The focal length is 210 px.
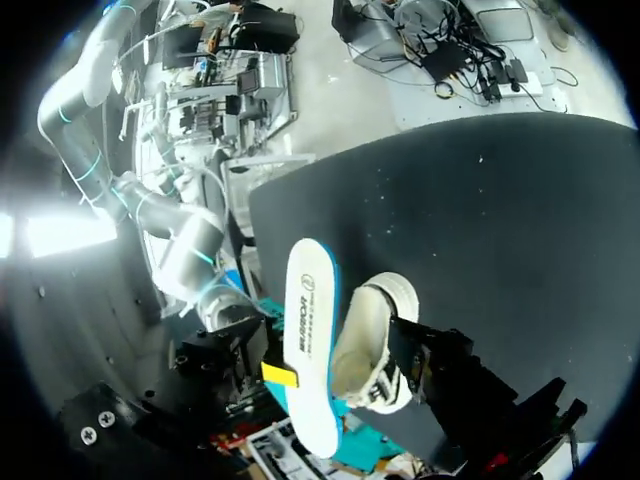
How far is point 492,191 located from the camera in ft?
0.449

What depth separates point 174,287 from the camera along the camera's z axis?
291 millimetres

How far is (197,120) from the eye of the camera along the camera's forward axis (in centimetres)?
257.5

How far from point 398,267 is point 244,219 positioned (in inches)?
46.62

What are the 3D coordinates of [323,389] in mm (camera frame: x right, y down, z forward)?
(-2, 113, 140)

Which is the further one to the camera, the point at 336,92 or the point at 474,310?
the point at 336,92

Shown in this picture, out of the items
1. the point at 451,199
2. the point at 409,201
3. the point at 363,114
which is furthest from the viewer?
the point at 363,114

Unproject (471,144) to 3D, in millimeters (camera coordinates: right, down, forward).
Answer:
(129, -90, 139)

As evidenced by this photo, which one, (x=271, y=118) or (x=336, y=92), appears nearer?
(x=336, y=92)

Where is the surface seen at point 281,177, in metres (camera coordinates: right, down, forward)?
(-0.098, -0.152, 0.441)

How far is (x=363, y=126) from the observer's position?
105.6 cm

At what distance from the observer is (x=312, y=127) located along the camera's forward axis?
142.0 centimetres

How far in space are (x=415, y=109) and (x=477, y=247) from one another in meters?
0.870

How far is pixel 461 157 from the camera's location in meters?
0.151

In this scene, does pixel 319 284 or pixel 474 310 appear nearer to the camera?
pixel 319 284

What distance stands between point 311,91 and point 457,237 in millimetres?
1643

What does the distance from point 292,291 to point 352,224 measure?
159mm

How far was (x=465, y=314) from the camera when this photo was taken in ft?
0.605

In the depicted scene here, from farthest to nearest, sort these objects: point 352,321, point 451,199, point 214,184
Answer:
point 214,184, point 352,321, point 451,199

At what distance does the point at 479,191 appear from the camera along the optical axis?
14.7cm

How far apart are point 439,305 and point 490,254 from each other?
0.087 metres

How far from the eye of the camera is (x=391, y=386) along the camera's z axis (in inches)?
8.84

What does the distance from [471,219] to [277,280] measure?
0.555m
